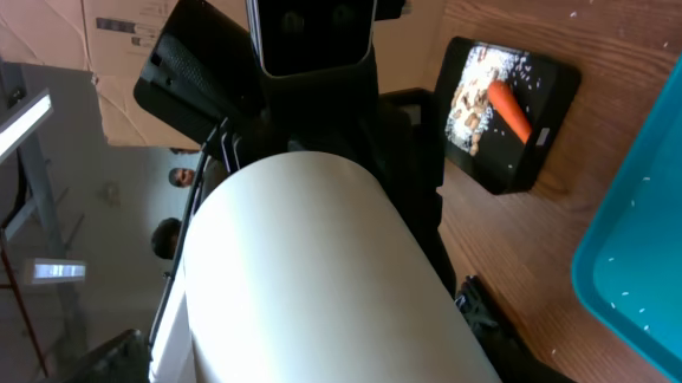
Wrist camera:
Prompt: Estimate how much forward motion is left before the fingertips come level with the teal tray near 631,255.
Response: 26.0 cm

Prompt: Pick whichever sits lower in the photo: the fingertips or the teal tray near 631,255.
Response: the fingertips

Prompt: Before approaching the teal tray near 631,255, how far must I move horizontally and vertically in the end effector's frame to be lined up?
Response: right by 32.5 cm, down by 12.9 cm

